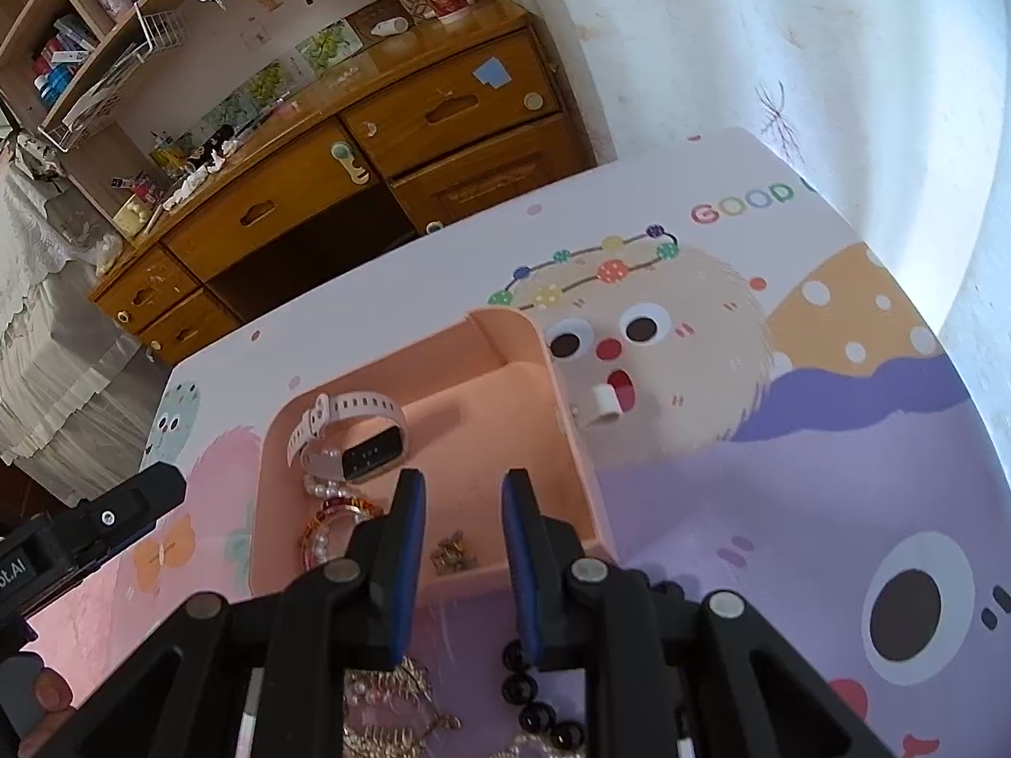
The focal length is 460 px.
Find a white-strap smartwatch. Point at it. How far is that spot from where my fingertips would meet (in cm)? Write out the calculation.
Where the fingertips would meet: pixel (466, 488), depth: about 12.9 cm
White-strap smartwatch: pixel (333, 463), depth: about 27.2 cm
Ahead = object depth - fingertip depth = 27.2 - 12.9 = 14.3 cm
Right of the fingertips: about -8.1 cm
Down from the fingertips: about 2.6 cm
Total distance = sqrt(ahead^2 + right^2 + down^2) = sqrt(14.3^2 + (-8.1)^2 + 2.6^2) = 16.6 cm
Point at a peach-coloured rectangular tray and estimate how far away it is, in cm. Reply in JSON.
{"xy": [479, 396], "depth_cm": 26.6}
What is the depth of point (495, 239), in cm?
34.9
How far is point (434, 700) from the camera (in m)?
0.174
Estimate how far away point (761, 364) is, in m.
0.199
